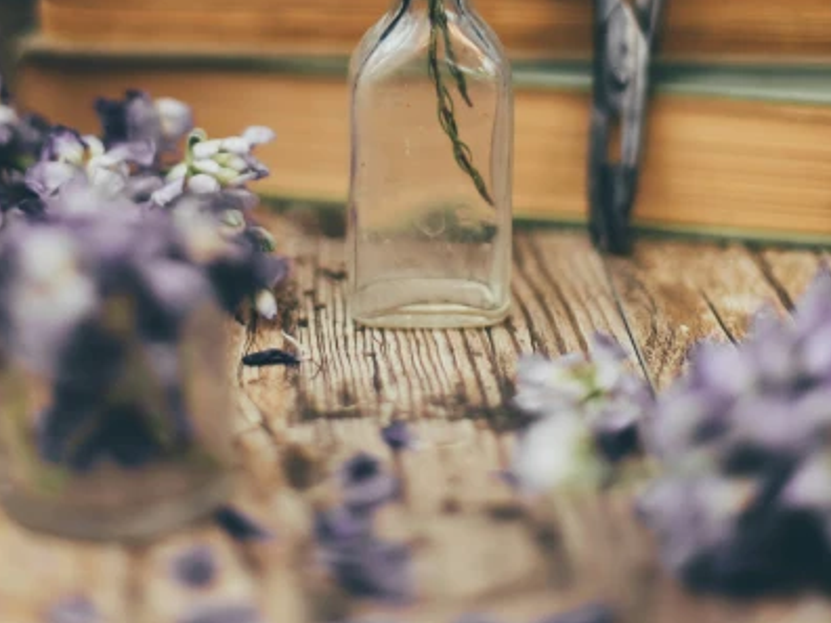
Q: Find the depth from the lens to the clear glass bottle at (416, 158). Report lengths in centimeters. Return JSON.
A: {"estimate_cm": 68.7}
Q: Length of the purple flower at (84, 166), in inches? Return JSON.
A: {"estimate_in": 1.1}
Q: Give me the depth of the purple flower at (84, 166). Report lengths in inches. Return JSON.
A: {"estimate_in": 26.9}
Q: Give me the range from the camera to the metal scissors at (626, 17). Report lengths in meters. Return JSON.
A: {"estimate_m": 0.710}
